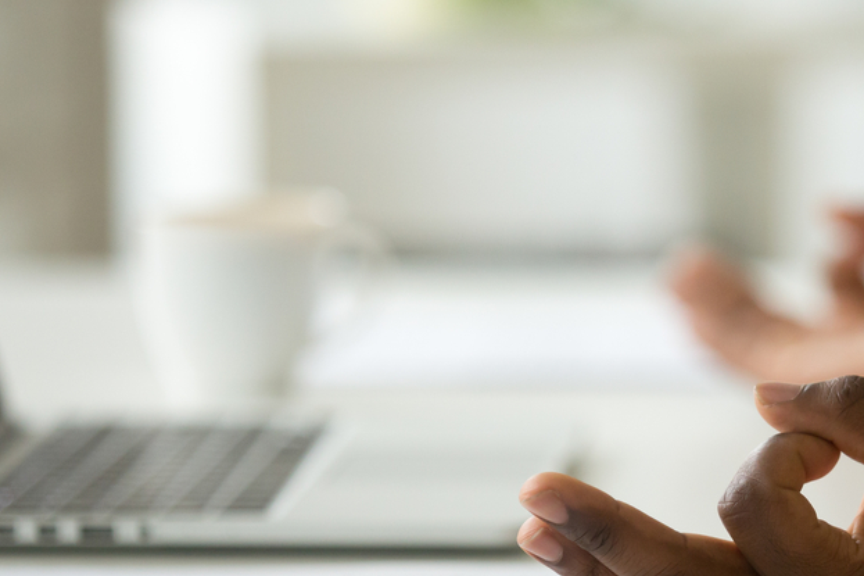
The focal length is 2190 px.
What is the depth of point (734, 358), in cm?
117.0
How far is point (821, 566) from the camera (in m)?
0.604
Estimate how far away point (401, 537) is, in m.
0.756
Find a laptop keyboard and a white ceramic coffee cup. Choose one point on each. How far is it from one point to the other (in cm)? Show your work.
Laptop keyboard: at (151, 471), depth ≈ 82.3 cm
White ceramic coffee cup: at (243, 290), depth ≈ 104.6 cm
Gap in the image plane ≈ 8.6 cm
Depth gap = 104.6 - 82.3 = 22.3 cm
Distance = √(gap in the image plane² + depth gap²) = √(8.6² + 22.3²) = 23.9 cm
